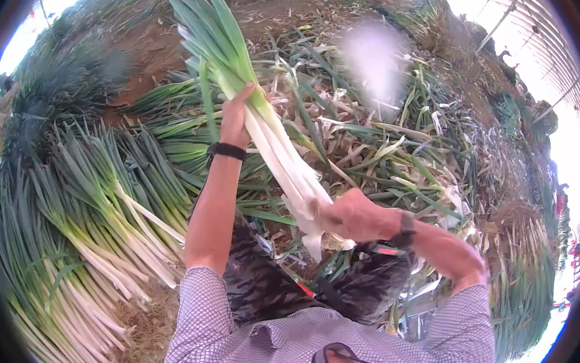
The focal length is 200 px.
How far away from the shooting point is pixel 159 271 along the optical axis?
54.5cm

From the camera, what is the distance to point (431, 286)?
0.505m

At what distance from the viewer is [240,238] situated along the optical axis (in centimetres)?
41.5

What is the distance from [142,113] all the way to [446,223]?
1595 millimetres

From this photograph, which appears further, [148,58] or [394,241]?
[148,58]

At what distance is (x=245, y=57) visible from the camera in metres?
0.342

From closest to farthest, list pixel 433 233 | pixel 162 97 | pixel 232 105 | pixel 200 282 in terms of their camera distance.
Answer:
pixel 200 282
pixel 433 233
pixel 232 105
pixel 162 97

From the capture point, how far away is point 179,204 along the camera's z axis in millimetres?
768

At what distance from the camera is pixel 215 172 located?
34.3 centimetres

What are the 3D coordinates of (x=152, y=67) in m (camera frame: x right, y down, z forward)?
(-0.931, -0.771, 0.970)

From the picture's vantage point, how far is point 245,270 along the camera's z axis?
401 millimetres

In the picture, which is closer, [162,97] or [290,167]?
[290,167]

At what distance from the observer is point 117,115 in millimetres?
815

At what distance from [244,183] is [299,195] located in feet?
1.847

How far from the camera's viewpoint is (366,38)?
146.0cm

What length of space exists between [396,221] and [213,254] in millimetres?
310

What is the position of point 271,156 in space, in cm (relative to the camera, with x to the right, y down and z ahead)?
(-3.4, -4.6, 36.3)

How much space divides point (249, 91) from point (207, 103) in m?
0.177

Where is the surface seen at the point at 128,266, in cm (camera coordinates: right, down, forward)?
(-56.6, 30.2, 49.3)

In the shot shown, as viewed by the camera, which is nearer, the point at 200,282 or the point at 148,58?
the point at 200,282

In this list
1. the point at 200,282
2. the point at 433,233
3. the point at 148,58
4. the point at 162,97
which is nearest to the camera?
the point at 200,282

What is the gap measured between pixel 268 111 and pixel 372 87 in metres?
1.057

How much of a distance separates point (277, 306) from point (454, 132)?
1.565 metres
